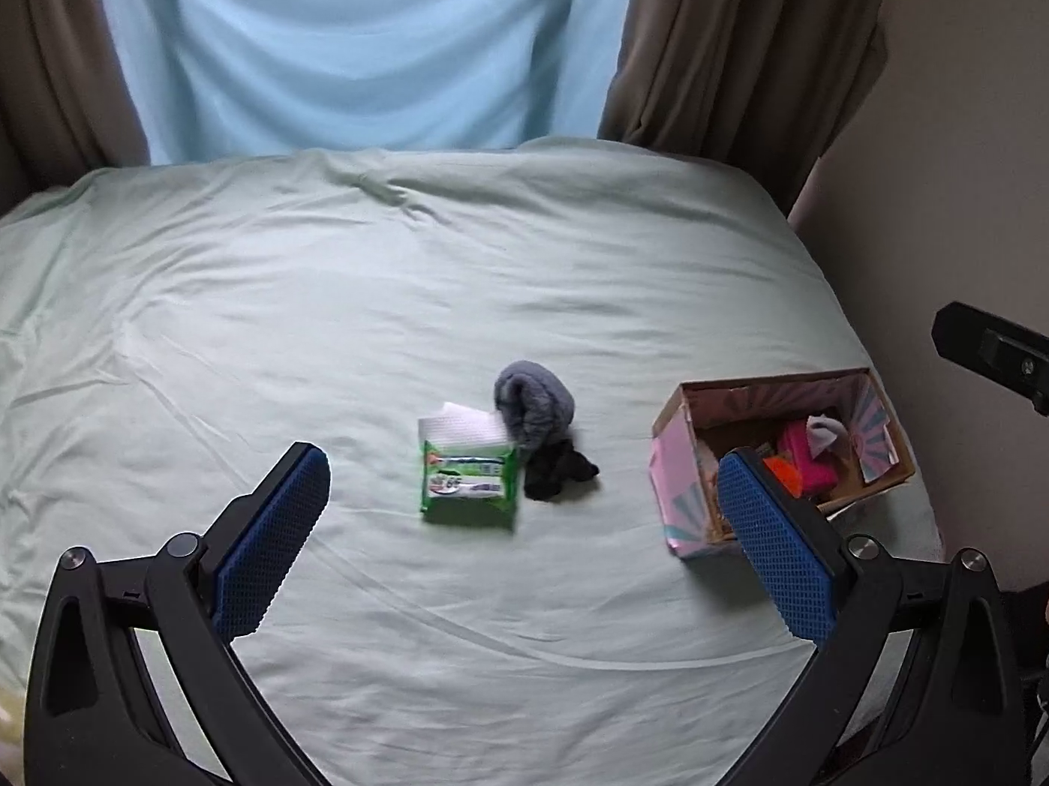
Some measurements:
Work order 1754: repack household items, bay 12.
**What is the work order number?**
Work order 1754.

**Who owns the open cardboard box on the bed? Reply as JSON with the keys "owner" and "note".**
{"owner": null, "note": "The photo doesn't show who owns the box, so I can't tell."}

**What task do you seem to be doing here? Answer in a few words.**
Probably sorting small items into a box.

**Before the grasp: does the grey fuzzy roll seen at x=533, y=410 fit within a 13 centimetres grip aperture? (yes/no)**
Yes

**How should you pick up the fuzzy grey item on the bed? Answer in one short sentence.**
Close the gripper gently around its middle and lift slowly, since it looks soft and could unroll.

